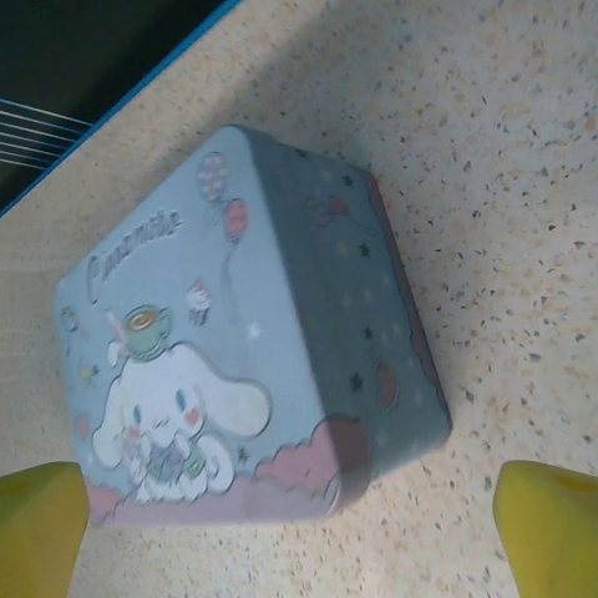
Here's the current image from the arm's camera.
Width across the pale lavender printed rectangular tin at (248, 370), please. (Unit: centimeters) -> The pale lavender printed rectangular tin at (248, 370): about 12.6 cm.
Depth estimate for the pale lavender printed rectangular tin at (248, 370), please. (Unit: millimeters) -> 158 mm.
